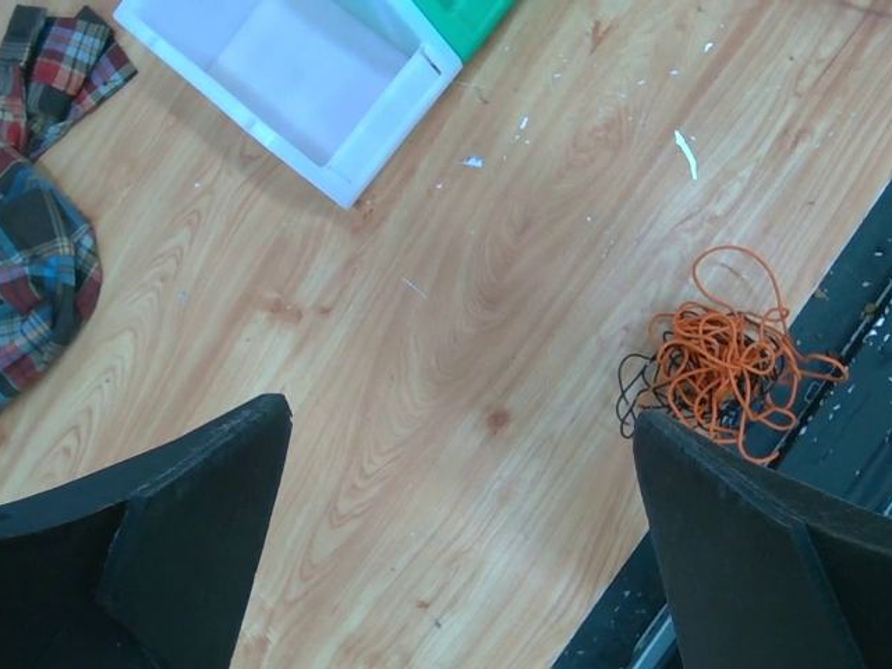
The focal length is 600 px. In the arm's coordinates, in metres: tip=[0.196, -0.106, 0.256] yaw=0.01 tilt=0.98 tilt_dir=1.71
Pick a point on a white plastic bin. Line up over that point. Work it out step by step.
White plastic bin: pixel (326, 73)
Where the gripper would land: (539, 406)
Offset right in the image ≈ -0.149 m
Offset up in the image ≈ 0.232 m
Image right, in the arm's axes = (cos(yaw), sin(yaw)) = (cos(0.01), sin(0.01)) = (1.000, 0.010)
Image up, in the arm's axes = (-sin(yaw), cos(yaw)) = (-0.010, 1.000)
Move = offset right × image right + offset up × image up = -0.149 × (1.000, 0.010) + 0.232 × (-0.010, 1.000) = (-0.151, 0.231) m
Goal = tip + move = (0.196, -0.106) + (-0.151, 0.231) = (0.045, 0.125) m
Distance to move = √((-0.151)² + 0.231²) = 0.276 m
Lined up before the move (within 0.02 m)? 0.276 ≥ 0.02, so no
